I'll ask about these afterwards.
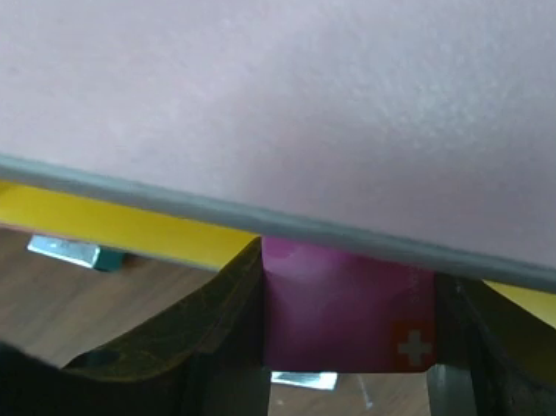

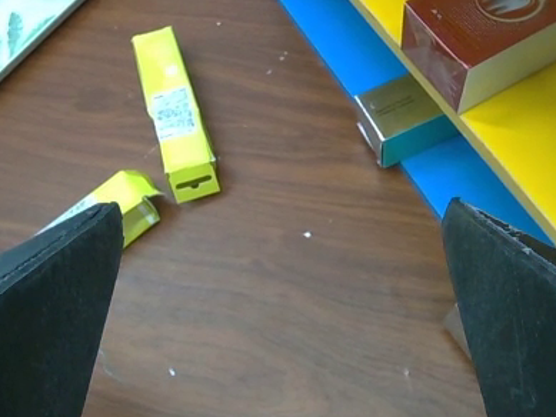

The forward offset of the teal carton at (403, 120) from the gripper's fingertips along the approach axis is 19.9 centimeters.
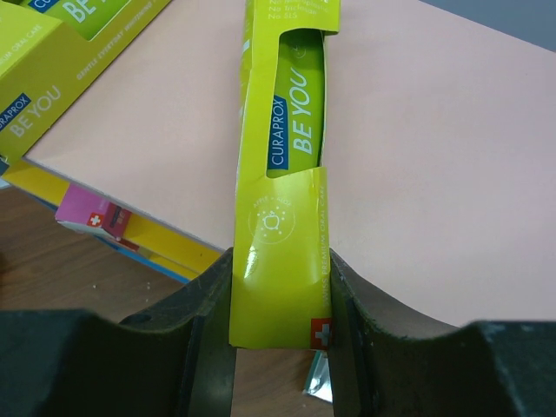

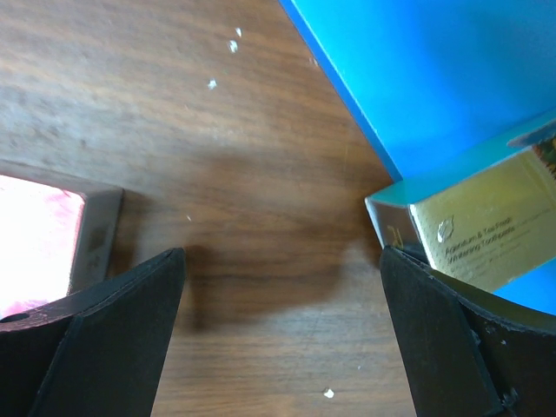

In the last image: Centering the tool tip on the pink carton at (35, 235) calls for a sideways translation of 7.8 centimeters to the left.
